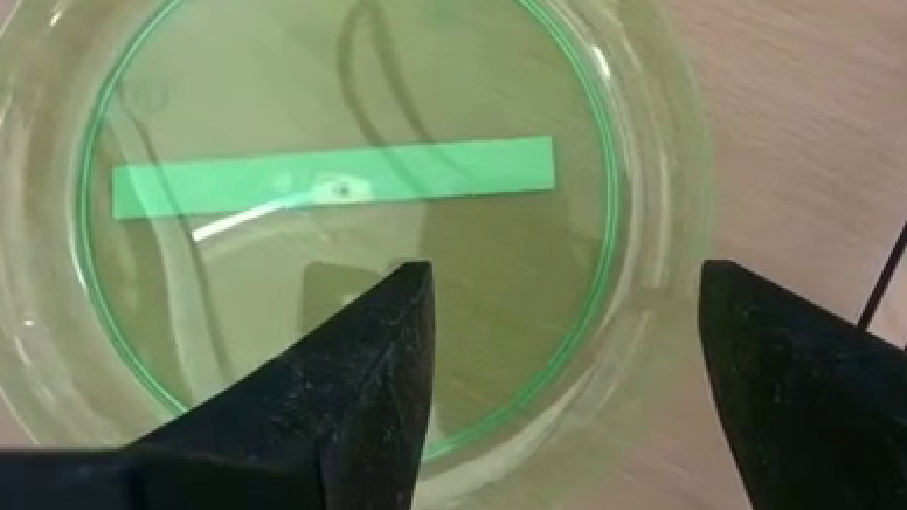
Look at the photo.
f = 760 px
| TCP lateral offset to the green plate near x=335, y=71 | left: 5 centimeters |
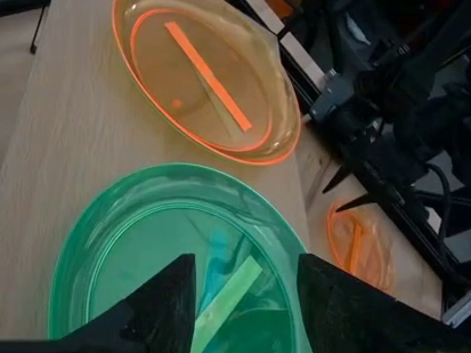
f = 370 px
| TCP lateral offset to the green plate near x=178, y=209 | left: 3 centimeters |
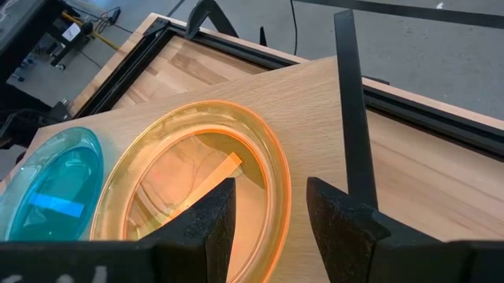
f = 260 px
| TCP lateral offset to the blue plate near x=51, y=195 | left: 23 centimeters |
